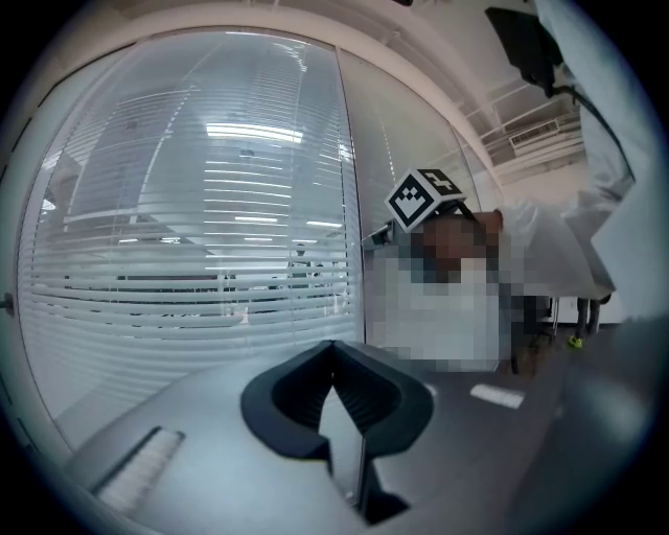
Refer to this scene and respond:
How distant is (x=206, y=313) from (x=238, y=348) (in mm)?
80

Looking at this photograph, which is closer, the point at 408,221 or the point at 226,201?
the point at 408,221

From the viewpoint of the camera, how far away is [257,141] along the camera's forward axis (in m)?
0.27

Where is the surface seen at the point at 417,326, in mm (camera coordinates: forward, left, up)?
(412, -246, -176)

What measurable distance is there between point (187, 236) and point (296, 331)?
256 millimetres

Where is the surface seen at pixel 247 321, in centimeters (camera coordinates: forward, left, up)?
(24.1, 14.7, -9.4)

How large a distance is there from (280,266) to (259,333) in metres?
0.12

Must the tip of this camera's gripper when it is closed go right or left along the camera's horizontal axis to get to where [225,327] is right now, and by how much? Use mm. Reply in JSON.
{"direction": "left", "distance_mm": 189}

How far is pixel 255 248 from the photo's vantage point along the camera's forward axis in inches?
10.16

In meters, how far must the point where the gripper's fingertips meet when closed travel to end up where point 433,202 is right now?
0.17

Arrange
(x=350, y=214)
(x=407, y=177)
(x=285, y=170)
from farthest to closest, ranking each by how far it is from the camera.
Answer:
(x=350, y=214) → (x=285, y=170) → (x=407, y=177)

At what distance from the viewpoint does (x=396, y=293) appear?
0.38 m

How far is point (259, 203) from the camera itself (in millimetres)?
265

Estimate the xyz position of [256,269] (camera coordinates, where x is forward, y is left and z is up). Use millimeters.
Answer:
(256, 133, -5)

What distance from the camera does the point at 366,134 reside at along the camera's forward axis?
1.291ft

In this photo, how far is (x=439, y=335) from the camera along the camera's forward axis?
0.46m

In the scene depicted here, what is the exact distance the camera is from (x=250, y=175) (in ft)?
0.85

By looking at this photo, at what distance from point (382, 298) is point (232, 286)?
0.31 meters

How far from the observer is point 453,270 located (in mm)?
195

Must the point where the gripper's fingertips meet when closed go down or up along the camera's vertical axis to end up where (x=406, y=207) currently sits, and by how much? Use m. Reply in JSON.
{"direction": "up", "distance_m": 0.130}

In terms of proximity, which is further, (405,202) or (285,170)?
(285,170)

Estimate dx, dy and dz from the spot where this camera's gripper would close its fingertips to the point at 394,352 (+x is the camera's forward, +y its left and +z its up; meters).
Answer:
(0.256, -0.152, -0.172)

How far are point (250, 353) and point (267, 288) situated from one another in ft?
0.39

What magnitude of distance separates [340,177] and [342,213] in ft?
0.31

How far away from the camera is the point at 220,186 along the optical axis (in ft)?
0.77

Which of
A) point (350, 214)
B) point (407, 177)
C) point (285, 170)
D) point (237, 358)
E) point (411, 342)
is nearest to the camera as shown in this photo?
point (407, 177)

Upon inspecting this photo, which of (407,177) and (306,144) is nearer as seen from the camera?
(407,177)
